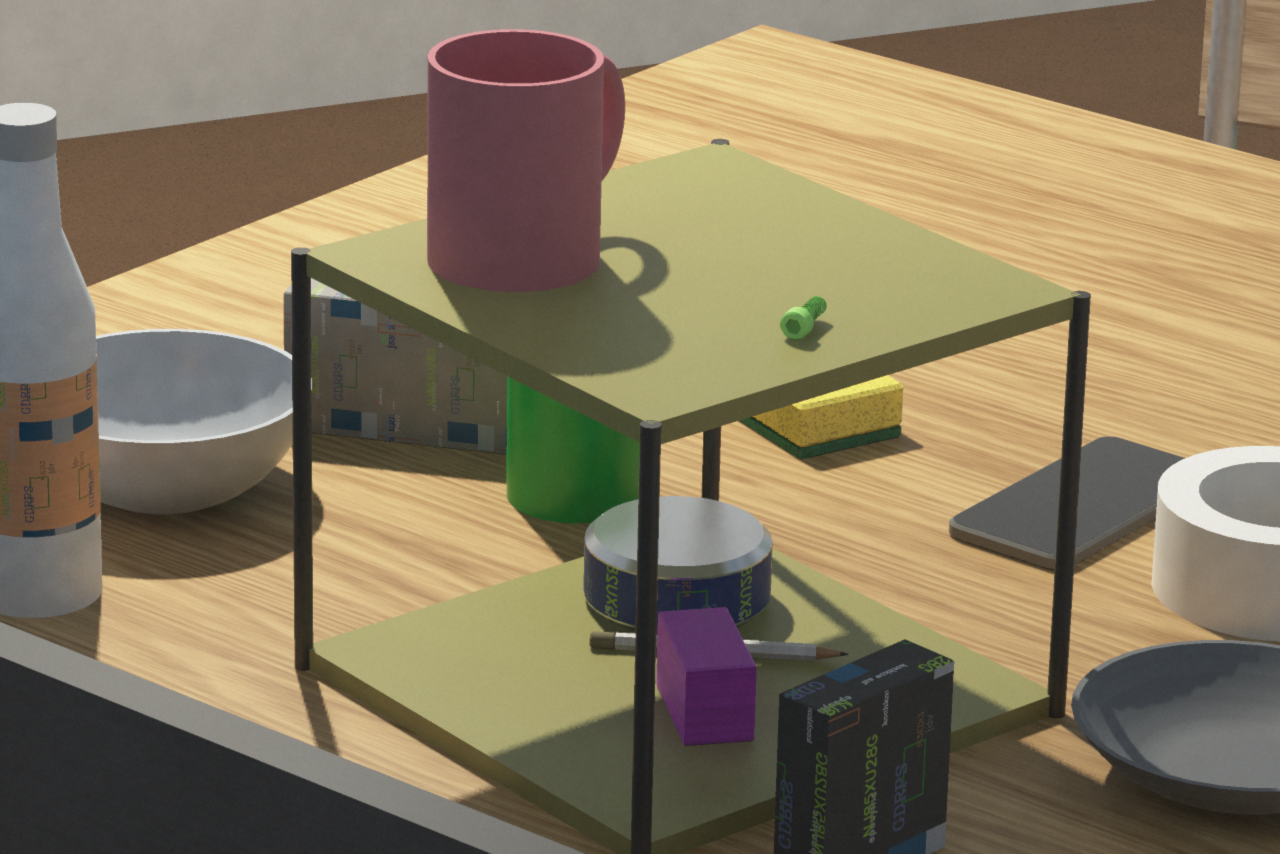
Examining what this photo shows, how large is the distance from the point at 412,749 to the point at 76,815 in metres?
0.386

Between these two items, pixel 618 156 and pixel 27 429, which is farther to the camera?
pixel 618 156

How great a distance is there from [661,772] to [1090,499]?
0.363 metres

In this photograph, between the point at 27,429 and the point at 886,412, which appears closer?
the point at 27,429

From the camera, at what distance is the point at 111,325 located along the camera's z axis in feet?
8.274

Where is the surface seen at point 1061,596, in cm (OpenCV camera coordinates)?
(18.3, 7.3, 209.8)

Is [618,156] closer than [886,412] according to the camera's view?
No

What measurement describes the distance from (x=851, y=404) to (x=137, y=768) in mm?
766

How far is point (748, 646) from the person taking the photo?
214.4 cm

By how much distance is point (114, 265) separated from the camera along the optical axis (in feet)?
17.062

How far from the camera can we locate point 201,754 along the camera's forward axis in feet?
5.434

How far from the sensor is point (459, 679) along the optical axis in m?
2.122

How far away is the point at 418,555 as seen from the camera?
226.5 cm

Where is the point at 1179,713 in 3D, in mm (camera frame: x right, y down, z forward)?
(235, 125, 2110)

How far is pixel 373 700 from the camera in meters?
2.115

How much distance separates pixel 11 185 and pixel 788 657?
40.1 cm

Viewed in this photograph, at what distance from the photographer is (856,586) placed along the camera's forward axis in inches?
88.32
